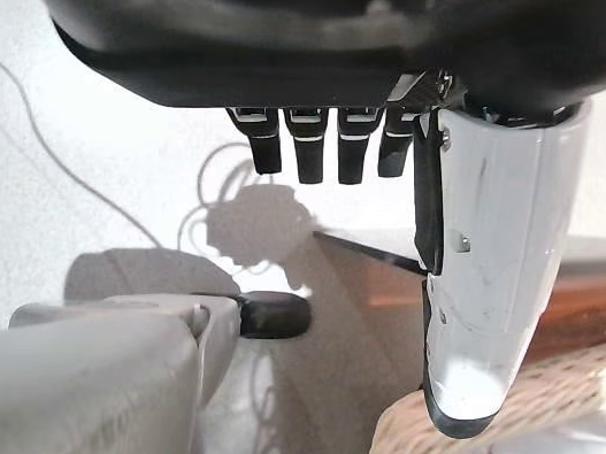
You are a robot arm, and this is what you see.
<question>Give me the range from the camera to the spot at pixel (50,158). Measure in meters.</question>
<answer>Looks like 0.509 meters.</answer>
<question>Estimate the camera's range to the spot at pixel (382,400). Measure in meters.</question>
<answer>Approximately 0.558 meters.</answer>
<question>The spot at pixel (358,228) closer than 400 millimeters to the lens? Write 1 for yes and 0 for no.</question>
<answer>0</answer>
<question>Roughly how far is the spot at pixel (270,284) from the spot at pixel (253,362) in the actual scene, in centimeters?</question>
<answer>approx 10.8 centimeters</answer>
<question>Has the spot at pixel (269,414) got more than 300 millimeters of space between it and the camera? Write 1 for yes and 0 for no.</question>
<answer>1</answer>
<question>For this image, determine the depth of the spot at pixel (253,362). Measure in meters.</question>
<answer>0.536 meters.</answer>
